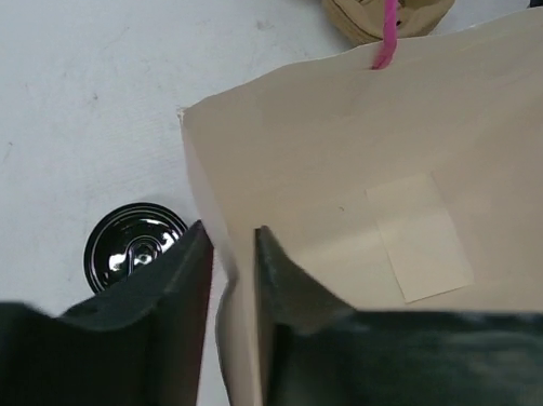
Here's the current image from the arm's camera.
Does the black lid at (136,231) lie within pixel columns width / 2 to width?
no
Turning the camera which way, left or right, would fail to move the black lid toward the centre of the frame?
right
